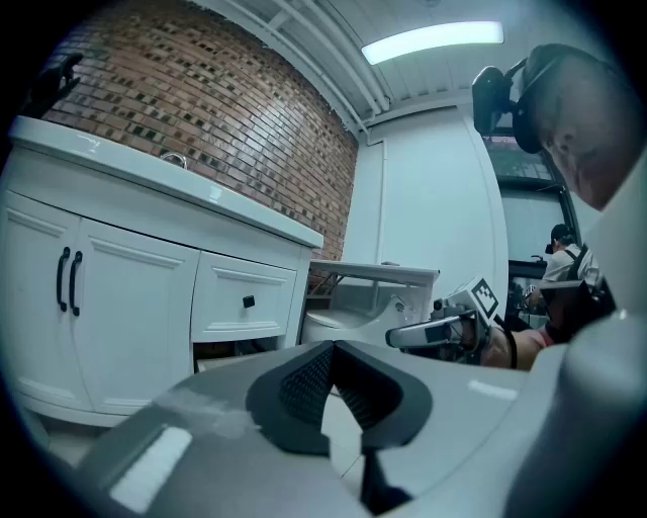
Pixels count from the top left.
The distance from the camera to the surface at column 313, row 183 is 114 cm.
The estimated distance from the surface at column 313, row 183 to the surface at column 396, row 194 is 76 cm.
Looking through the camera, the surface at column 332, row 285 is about 123 cm away.
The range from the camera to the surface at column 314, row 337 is 77 cm.
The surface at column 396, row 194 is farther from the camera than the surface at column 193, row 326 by 100 cm.
